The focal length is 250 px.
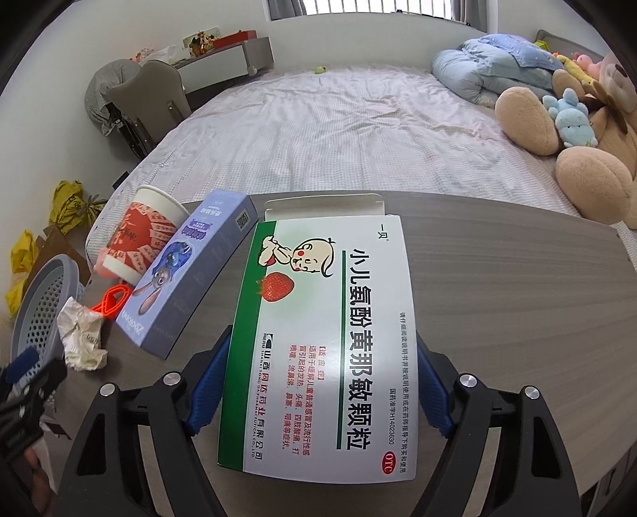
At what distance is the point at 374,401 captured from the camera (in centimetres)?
8.0

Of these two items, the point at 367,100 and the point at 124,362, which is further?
the point at 367,100

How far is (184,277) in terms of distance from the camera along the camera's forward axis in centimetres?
15.8

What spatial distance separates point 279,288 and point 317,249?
26mm

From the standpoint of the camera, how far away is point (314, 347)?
0.308ft

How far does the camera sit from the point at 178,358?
6.07 inches

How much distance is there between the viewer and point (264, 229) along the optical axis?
13.0 cm

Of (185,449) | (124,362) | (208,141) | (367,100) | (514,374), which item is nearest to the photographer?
(185,449)

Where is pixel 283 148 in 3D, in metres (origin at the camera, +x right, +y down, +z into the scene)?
(-0.077, -0.264, 0.476)

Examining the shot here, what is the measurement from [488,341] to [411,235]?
0.340ft

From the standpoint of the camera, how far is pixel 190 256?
0.542ft

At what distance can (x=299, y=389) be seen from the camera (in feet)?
0.281

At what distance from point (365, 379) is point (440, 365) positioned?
30 mm

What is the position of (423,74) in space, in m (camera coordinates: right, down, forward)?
(0.560, -1.071, 0.912)

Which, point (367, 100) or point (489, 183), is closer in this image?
point (489, 183)

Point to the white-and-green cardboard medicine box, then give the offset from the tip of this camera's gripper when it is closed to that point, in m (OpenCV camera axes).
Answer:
(331, 337), offset (0.003, -0.010, -0.034)

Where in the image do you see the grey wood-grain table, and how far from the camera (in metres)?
[498,286], 0.154 metres

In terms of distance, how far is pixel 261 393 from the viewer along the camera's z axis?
86 mm

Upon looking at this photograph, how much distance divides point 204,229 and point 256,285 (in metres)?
0.100
